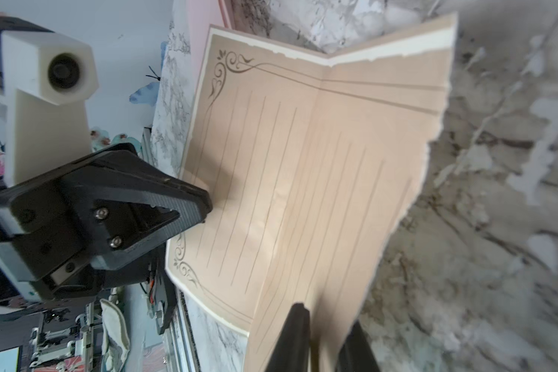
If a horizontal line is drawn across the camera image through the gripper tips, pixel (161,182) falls above it.
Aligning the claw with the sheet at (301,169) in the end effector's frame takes 1 centimeter to the left and 3 centimeters up.
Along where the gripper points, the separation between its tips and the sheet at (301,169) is 6 centimeters.
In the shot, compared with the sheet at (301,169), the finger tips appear lower.
